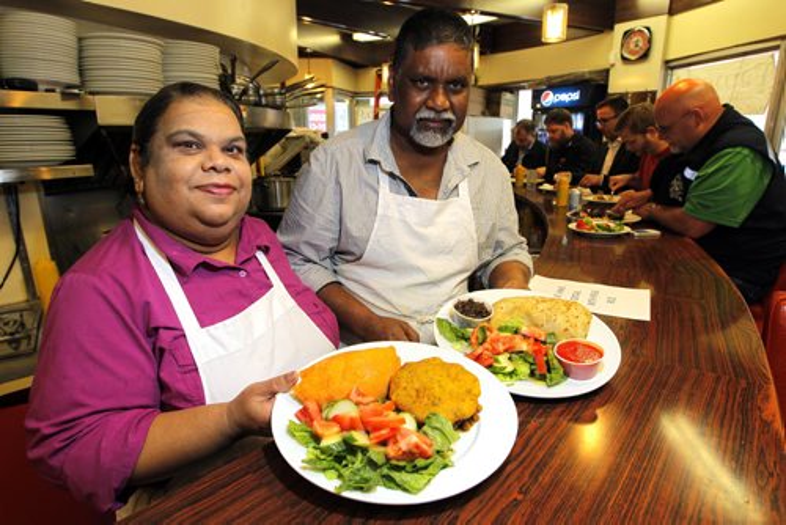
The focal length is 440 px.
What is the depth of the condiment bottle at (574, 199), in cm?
398.6
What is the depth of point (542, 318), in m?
1.328
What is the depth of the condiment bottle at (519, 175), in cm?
592.8
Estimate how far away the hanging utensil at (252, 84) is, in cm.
302.4
